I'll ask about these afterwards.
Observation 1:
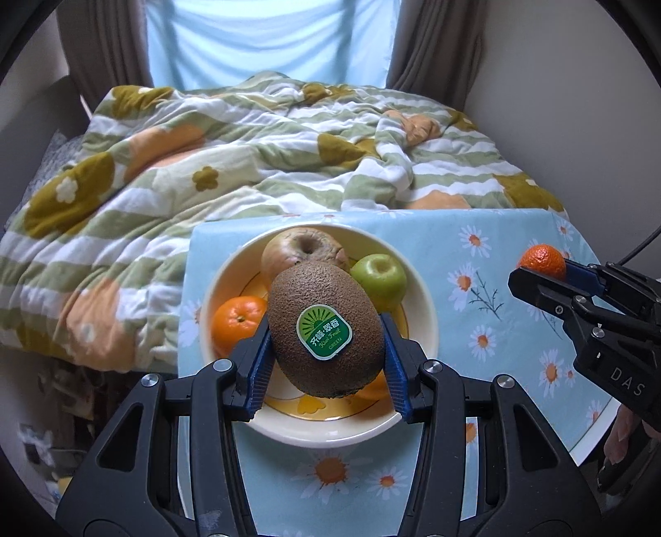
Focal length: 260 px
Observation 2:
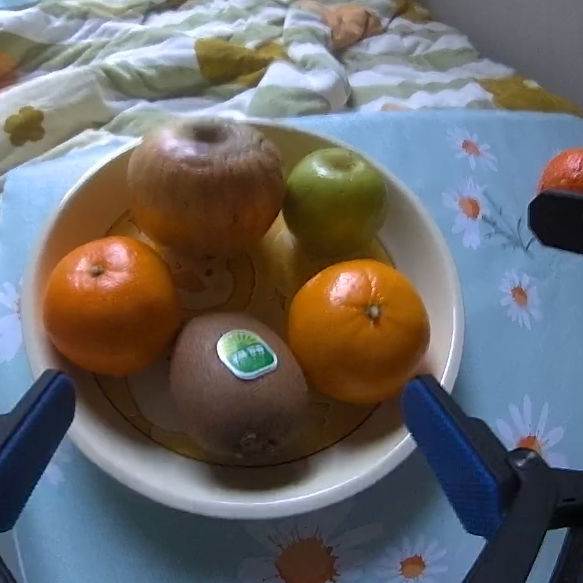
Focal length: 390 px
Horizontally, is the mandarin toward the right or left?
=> Left
